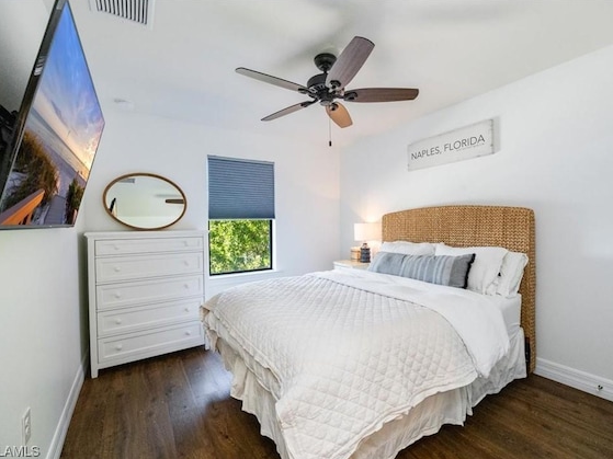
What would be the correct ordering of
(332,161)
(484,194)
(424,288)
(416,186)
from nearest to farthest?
1. (424,288)
2. (484,194)
3. (416,186)
4. (332,161)

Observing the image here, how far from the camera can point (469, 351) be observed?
1723 mm

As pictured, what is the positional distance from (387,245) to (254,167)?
1.97m

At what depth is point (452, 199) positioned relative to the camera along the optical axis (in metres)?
3.06

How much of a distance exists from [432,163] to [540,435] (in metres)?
2.44

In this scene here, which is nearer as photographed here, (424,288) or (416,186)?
(424,288)

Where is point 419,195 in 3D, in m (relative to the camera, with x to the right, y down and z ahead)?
(1.31, -0.39, 3.40)

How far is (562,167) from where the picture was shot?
7.45ft

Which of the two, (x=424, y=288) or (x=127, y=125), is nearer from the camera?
(x=424, y=288)

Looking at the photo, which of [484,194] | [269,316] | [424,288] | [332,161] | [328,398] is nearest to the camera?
[328,398]

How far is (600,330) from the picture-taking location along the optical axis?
2102 mm

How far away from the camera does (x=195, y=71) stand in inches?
93.1

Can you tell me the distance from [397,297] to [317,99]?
150 cm

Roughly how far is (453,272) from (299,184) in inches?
97.6

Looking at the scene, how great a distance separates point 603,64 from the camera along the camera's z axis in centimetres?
206

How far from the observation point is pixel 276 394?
4.77 feet

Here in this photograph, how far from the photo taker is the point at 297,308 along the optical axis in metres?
1.83

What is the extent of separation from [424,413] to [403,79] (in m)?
2.42

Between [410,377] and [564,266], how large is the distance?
176 cm

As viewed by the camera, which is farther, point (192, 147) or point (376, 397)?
point (192, 147)

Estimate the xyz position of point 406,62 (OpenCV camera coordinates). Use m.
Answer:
(0.75, -1.24, 2.21)

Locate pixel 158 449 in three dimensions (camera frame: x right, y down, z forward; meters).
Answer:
(-0.84, 1.26, 1.73)

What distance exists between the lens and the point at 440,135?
3119 mm
